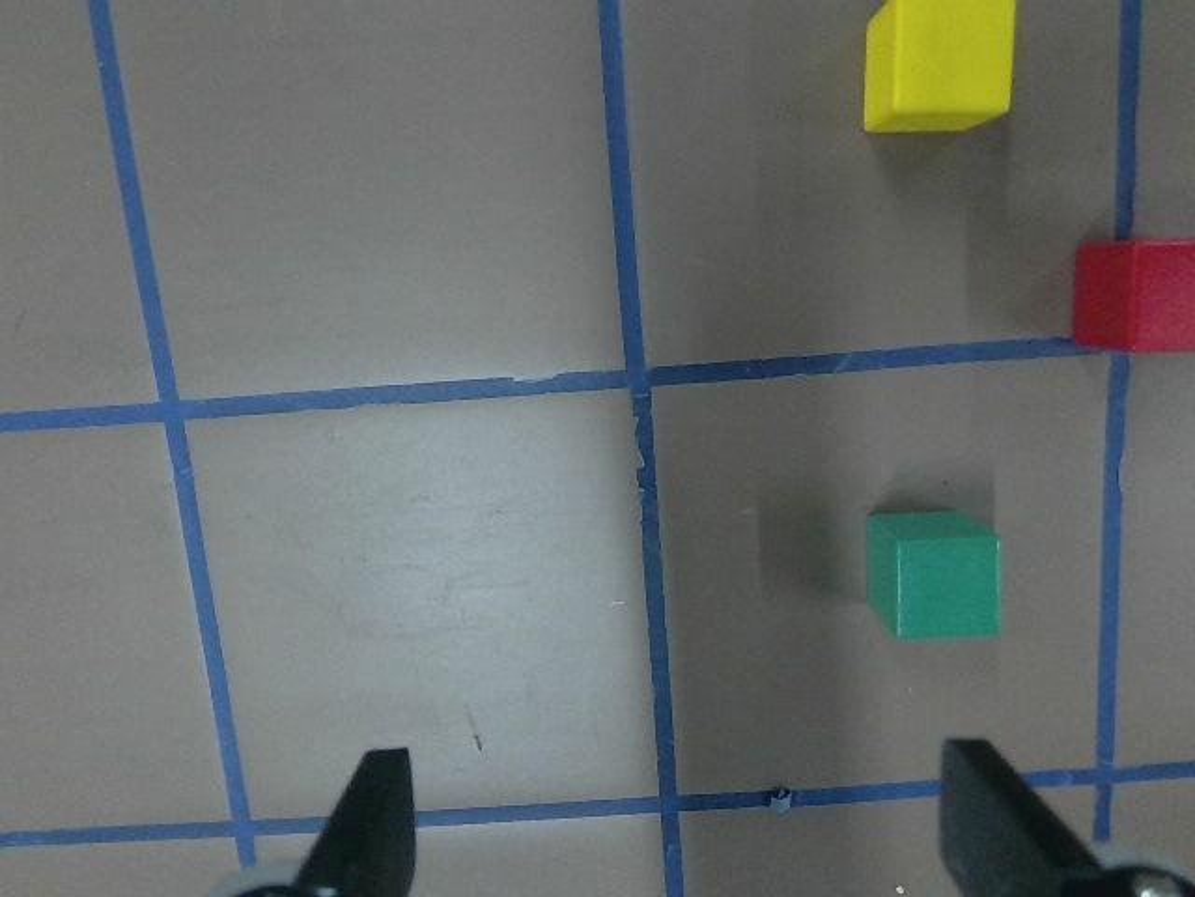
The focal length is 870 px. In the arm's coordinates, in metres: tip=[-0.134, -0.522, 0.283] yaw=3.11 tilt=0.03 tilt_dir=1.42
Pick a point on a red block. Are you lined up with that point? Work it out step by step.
Red block: at (1134, 284)
Where the gripper would land: (632, 482)
Gap right in the picture ~ 0.222 m
Gap up in the picture ~ 0.092 m
Picture right, in the arm's axes = (cos(yaw), sin(yaw)) = (cos(3.11), sin(3.11)) = (-1.000, 0.032)
Picture up, in the arm's axes = (-sin(yaw), cos(yaw)) = (-0.032, -1.000)
Move = gap right * picture right + gap up * picture up = 0.222 * (-1.000, 0.032) + 0.092 * (-0.032, -1.000) = (-0.225, -0.085) m
New position = tip + move = (-0.134, -0.522) + (-0.225, -0.085) = (-0.359, -0.607) m
Distance to move = sqrt((-0.225)**2 + (-0.085)**2) = 0.241 m
Lined up (within 0.02 m)? 0.241 >= 0.02, so no
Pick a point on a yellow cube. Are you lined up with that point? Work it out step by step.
Yellow cube: at (940, 55)
Where the gripper would land: (632, 482)
Gap right in the picture ~ 0.132 m
Gap up in the picture ~ 0.189 m
Picture right, in the arm's axes = (cos(yaw), sin(yaw)) = (cos(3.11), sin(3.11)) = (-1.000, 0.032)
Picture up, in the arm's axes = (-sin(yaw), cos(yaw)) = (-0.032, -1.000)
Move = gap right * picture right + gap up * picture up = 0.132 * (-1.000, 0.032) + 0.189 * (-0.032, -1.000) = (-0.138, -0.185) m
New position = tip + move = (-0.134, -0.522) + (-0.138, -0.185) = (-0.272, -0.707) m
Distance to move = sqrt((-0.138)**2 + (-0.185)**2) = 0.231 m
Lined up (within 0.02 m)? 0.231 >= 0.02, so no
